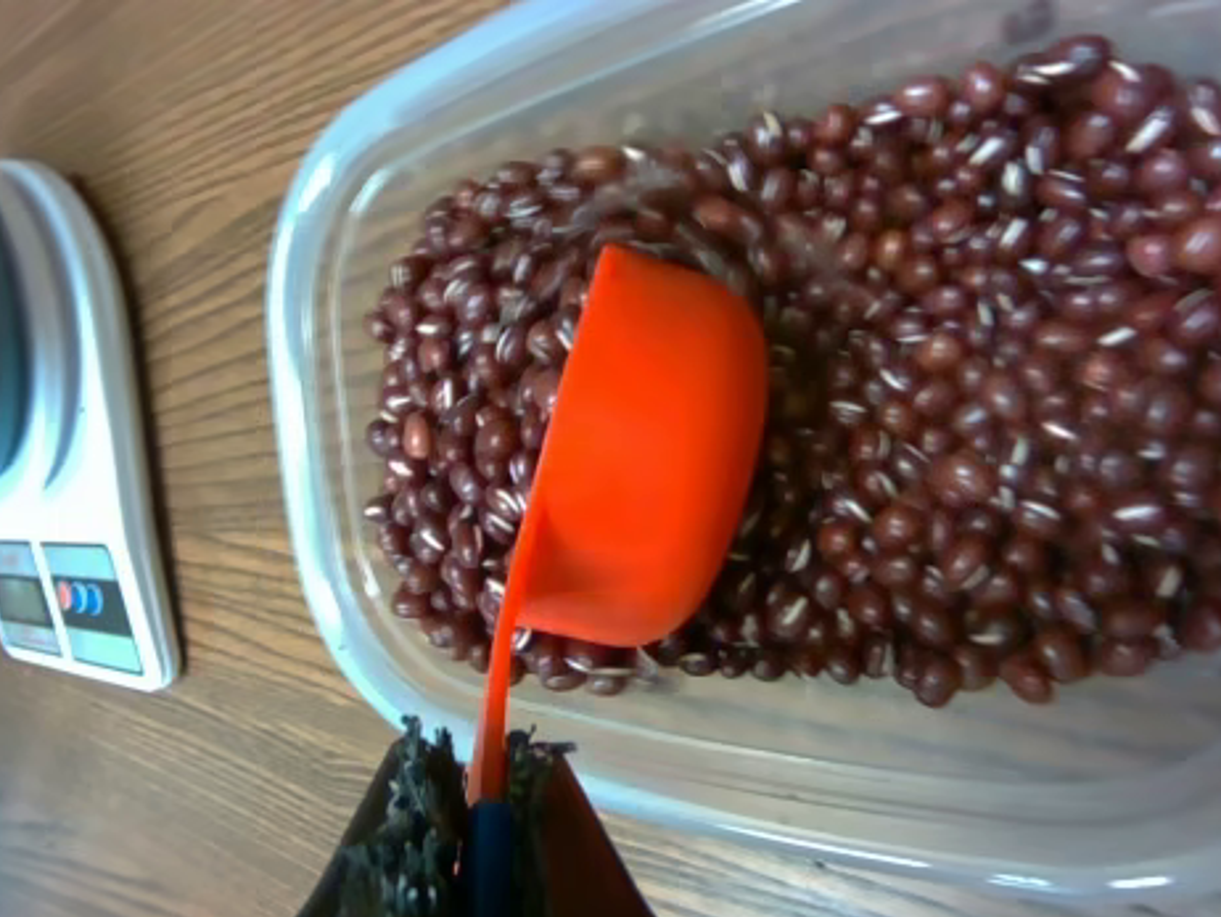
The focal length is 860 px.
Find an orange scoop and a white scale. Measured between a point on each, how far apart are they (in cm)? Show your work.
Orange scoop: pixel (654, 434), depth ≈ 11.6 cm
White scale: pixel (62, 519), depth ≈ 34.9 cm
Difference across the image ≈ 20.2 cm
Depth difference = 34.9 - 11.6 = 23.3 cm
Total distance = √(difference across the image² + depth difference²) = √(20.2² + 23.3²) = 30.8 cm
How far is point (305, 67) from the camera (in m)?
0.26
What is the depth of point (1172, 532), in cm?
11.0
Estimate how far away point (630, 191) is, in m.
0.15
